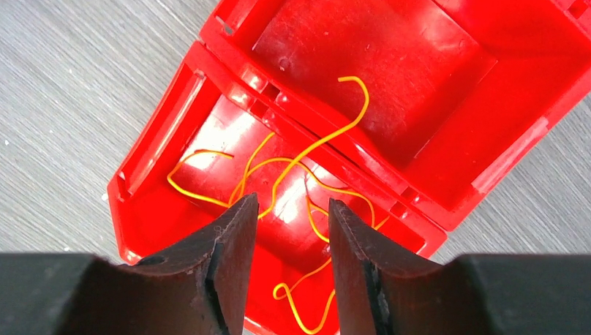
Of the surface at (202, 249) and the surface at (333, 78), the camera is farther from the surface at (333, 78).
The distance from the camera to the surface at (472, 161) is 17.1 cm.
The surface at (423, 78) and the surface at (201, 77) sit about 15.0 cm from each other.
From where the picture was taken, the surface at (201, 77) is about 18.2 cm away.
The range from the camera to the surface at (397, 175) is 16.1 cm.
The surface at (423, 78) sits 22.2 cm from the camera.
The distance separating the surface at (397, 175) and the surface at (472, 161) is roughly 4.7 cm.
Straight-line distance, the surface at (202, 249) to the surface at (335, 157): 8.9 cm.
